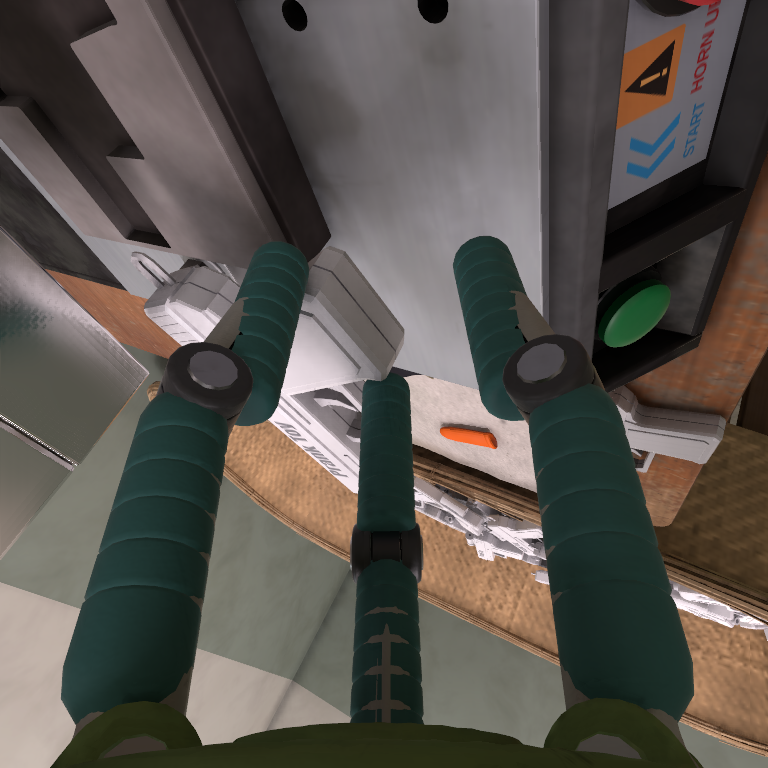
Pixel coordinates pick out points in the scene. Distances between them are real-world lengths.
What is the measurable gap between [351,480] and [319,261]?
0.123 m

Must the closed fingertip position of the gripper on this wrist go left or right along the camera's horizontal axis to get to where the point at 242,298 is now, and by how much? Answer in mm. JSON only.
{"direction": "left", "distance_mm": 28}

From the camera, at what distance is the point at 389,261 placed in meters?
0.218

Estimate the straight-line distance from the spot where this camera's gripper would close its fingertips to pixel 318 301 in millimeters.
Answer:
18

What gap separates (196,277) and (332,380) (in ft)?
0.178

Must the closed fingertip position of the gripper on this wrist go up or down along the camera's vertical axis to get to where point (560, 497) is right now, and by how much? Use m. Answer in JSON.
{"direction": "down", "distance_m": 0.026}

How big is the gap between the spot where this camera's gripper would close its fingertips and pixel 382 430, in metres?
0.024

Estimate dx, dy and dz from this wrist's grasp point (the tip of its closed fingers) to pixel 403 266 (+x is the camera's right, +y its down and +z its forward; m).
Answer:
(0.008, -0.037, 0.086)

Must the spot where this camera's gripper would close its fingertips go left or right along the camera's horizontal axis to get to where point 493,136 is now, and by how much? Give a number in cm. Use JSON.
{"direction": "right", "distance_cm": 3.1}

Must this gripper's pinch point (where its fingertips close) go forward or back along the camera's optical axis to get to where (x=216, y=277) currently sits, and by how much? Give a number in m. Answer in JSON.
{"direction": "forward", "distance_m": 0.037}

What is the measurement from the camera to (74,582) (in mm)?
981

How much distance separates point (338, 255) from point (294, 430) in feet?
0.308

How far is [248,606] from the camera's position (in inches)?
58.72

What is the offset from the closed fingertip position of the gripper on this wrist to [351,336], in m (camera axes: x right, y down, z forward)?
(-0.008, -0.001, 0.006)

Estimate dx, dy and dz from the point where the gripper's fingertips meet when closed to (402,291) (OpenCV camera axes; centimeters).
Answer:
(0.8, -2.9, 10.1)

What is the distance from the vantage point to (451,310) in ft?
0.737

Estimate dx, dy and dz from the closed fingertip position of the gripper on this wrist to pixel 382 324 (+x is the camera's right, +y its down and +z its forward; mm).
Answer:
(0, -5, 14)

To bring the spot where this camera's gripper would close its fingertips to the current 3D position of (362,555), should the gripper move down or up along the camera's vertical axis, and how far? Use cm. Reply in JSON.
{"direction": "down", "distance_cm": 5.0}

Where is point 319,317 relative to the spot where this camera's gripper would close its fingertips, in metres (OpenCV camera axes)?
(-0.016, -0.005, 0.002)

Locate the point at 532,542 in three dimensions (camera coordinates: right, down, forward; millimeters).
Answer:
(225, 240, 803)
